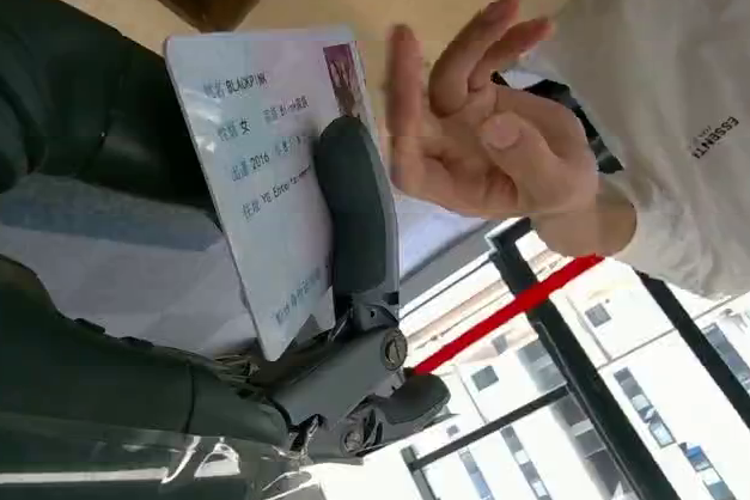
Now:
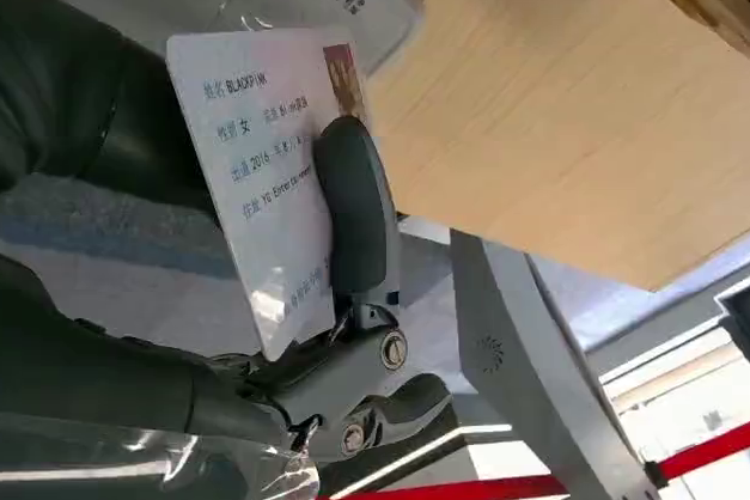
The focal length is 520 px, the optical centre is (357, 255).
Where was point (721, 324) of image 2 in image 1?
[491, 259]
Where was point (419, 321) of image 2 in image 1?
[222, 267]
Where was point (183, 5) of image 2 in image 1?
out of view
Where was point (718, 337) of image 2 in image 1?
[490, 273]
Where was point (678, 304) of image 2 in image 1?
[460, 244]
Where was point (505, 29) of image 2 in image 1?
out of view
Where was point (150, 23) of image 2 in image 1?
out of view
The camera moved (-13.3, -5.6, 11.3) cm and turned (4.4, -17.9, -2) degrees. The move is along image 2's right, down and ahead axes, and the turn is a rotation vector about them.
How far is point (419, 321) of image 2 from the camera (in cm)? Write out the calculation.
Same point in image 1: (222, 267)
Lens distortion: small
With the camera's turn undone = (222, 267) rotated by (-4.4, 17.9, 2) degrees = (386, 305)
Disparity in x = 386 - 419 = -33 px
Pixels from centre = 386 - 357 = 29 px
Depth = (focal length * move right - pixels from centre * move ahead) / disparity = (520 * (-13.3) - 29 * 11.3) / (-33) = (-6916 - 327.7) / (-33) = -7243.7 / (-33) = 219.5 cm
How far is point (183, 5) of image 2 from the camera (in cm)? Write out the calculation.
Same point in image 1: out of view, so can't triangulate
Estimated depth: about 15.8 cm
